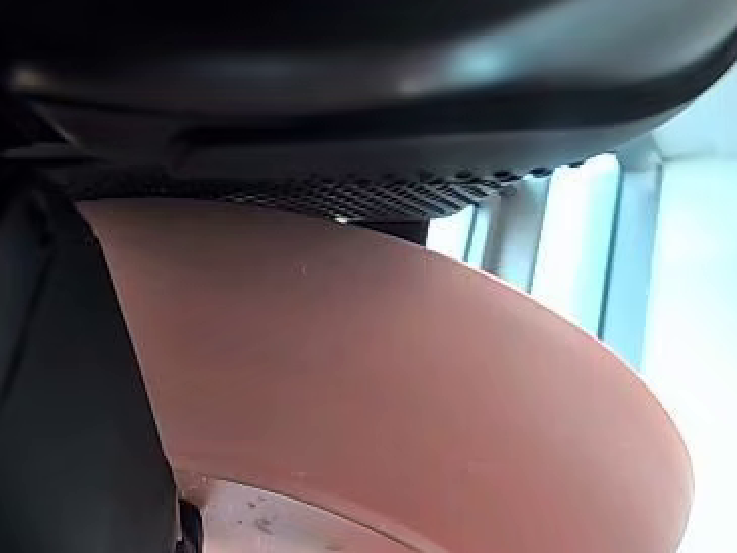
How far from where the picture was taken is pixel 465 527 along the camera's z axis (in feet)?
0.282

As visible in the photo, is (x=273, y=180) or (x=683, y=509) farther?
(x=683, y=509)

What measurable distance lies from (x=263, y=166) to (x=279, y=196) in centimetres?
1.7

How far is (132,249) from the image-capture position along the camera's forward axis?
0.075 meters

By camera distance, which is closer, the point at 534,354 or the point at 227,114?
the point at 227,114

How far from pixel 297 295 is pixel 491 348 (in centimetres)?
2.8

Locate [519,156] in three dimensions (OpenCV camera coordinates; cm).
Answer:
(1.5, -1.2, 6.3)

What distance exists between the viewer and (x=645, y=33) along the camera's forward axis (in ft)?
0.186

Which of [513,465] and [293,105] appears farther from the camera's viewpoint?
[513,465]

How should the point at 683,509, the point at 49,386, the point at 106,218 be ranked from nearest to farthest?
the point at 49,386
the point at 106,218
the point at 683,509

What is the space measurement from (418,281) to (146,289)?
3.7 cm

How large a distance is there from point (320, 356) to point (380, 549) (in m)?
0.079

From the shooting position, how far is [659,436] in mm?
101

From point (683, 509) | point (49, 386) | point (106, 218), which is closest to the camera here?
point (49, 386)

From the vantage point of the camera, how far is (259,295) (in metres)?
0.078

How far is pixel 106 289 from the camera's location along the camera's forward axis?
0.060 meters

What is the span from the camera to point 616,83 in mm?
61

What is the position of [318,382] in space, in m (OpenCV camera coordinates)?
(-0.007, 0.014, 0.079)

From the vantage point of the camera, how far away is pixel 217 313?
0.250 feet

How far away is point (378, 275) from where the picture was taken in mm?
84

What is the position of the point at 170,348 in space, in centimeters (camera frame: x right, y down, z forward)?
(-2.5, 0.9, 7.5)
